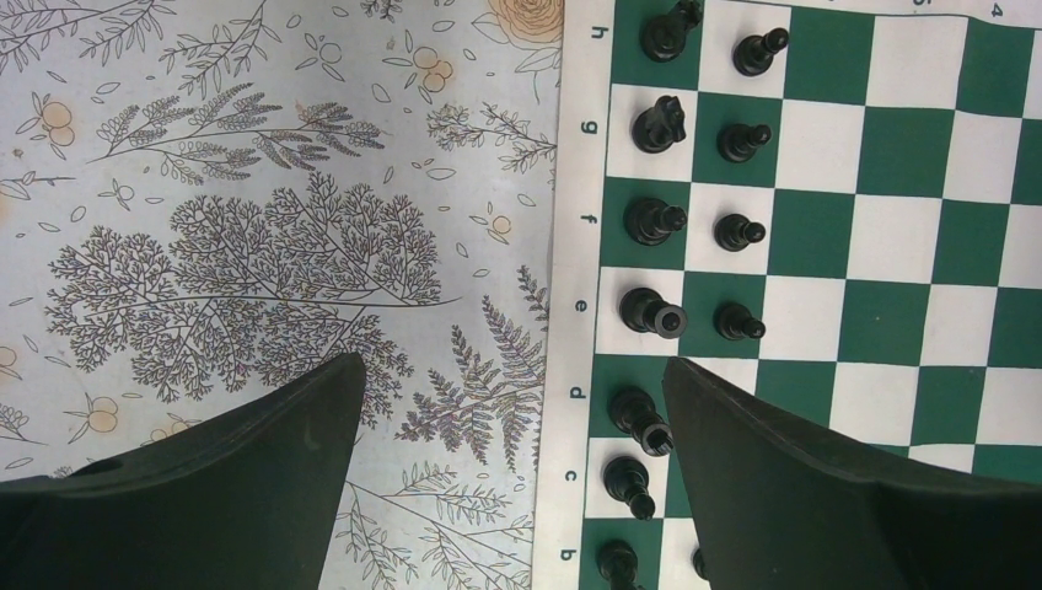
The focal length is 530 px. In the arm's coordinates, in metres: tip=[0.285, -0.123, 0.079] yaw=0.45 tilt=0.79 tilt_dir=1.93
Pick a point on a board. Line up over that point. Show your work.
Board: at (887, 282)
Where the gripper would land: (502, 330)
Gap right in the image ≈ 0.170 m
Gap up in the image ≈ 0.020 m
Image right, in the arm's axes = (cos(yaw), sin(yaw)) = (cos(0.45), sin(0.45)) = (0.900, 0.435)
Image up, in the arm's axes = (-sin(yaw), cos(yaw)) = (-0.435, 0.900)
Move = gap right · image right + gap up · image up = 0.170 · (0.900, 0.435) + 0.020 · (-0.435, 0.900) = (0.144, 0.092) m
New position = tip + move = (0.285, -0.123) + (0.144, 0.092) = (0.429, -0.031) m
Length of the move = √(0.144² + 0.092²) = 0.171 m
Lined up before the move (within 0.02 m)? 0.171 ≥ 0.02, so no
